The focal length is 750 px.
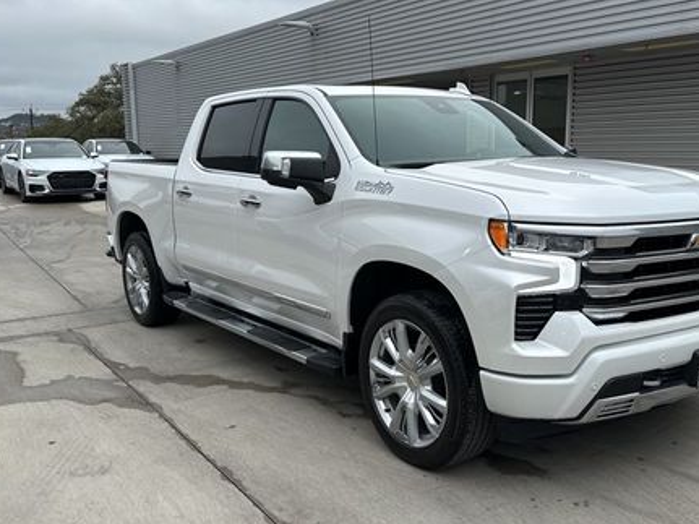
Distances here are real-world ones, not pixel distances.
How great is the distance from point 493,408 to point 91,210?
16.6 meters

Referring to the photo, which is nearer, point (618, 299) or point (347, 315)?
point (618, 299)

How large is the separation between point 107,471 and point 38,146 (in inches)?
774

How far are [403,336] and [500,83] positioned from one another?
12.5 m

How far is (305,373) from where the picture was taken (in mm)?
5329

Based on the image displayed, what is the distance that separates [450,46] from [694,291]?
11.9 meters

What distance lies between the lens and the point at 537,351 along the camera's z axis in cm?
312

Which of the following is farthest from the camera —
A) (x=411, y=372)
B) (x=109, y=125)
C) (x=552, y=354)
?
(x=109, y=125)

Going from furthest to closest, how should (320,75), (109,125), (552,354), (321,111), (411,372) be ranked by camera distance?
(109,125) > (320,75) > (321,111) > (411,372) > (552,354)

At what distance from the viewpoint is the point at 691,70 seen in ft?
36.1

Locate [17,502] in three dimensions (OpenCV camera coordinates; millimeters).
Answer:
(-1526, 1105, 3582)

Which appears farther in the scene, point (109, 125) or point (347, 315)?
point (109, 125)

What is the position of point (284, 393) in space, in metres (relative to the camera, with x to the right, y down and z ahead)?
(-0.42, 0.86, 4.95)

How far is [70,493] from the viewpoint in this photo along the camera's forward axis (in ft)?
12.0

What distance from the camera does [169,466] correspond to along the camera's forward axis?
3916mm

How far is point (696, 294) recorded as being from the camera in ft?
11.4

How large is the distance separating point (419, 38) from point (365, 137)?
11888mm

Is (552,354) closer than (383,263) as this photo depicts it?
Yes

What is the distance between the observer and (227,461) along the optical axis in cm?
396

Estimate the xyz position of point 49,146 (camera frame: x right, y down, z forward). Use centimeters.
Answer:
(-836, -322, 2160)

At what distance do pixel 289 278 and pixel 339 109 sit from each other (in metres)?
1.05

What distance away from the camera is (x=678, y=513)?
3.28m

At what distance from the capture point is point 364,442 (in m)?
4.13
